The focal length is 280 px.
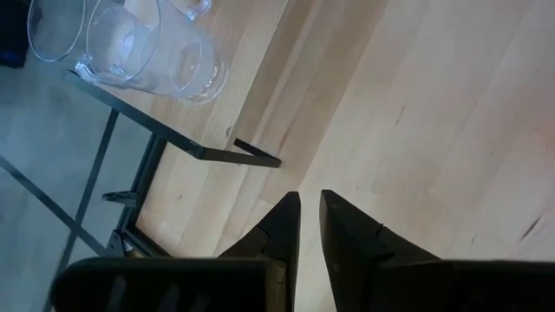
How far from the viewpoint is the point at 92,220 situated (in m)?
1.688

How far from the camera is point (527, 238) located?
0.928 feet

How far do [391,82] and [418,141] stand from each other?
0.254 ft

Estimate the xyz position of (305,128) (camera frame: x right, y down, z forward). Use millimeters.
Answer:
(34, -41, 374)

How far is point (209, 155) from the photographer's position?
0.237 m

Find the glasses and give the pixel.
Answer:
[147, 43]

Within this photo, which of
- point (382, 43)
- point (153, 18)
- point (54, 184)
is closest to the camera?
point (153, 18)

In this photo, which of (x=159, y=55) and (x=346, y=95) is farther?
(x=346, y=95)

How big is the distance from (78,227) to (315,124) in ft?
6.349

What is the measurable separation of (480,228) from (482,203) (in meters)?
0.027

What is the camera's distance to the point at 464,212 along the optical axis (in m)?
0.304

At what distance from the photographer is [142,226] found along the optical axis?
48.3 cm

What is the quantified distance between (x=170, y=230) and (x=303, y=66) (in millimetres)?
331

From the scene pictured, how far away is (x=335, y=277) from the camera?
8.4 cm

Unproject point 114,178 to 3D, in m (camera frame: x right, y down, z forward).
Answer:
(-0.957, 0.110, 1.616)

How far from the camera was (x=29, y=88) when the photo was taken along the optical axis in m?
2.032

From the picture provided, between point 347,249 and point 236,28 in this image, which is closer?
point 347,249

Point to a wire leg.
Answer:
(208, 153)

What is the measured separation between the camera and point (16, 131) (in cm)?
208.2
